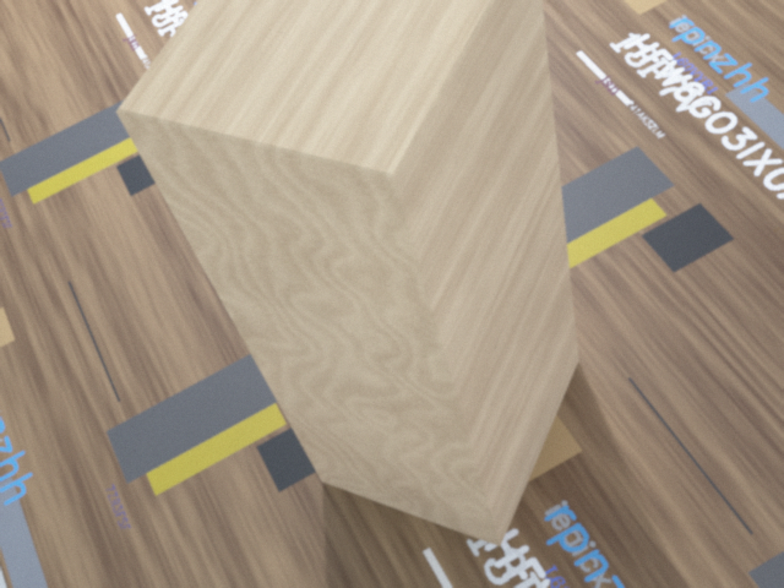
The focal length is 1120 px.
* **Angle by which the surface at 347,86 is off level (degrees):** 0°
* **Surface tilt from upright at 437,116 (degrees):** 1°
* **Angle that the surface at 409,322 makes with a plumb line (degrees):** 0°
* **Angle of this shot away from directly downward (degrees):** 36°
